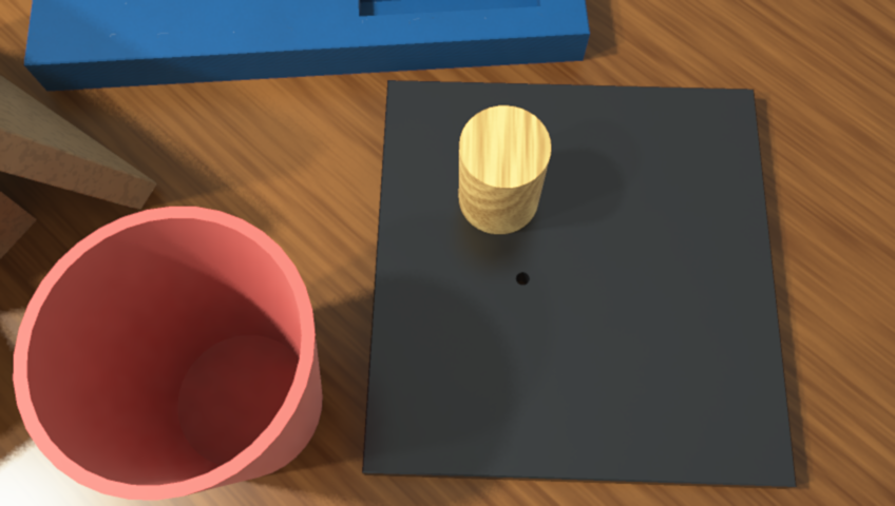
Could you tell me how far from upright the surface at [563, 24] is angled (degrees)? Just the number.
90
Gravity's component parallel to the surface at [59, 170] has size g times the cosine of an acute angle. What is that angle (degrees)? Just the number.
0
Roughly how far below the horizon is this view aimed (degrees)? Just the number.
70
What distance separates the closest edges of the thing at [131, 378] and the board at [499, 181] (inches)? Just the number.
0.5
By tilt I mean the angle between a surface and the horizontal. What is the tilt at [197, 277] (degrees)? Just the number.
82
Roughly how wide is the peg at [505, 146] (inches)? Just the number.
1.0
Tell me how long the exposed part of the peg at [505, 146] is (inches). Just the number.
1.5
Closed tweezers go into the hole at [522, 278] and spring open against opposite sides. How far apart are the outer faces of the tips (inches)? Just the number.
0.2
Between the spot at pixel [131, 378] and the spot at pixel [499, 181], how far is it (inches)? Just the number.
4.6
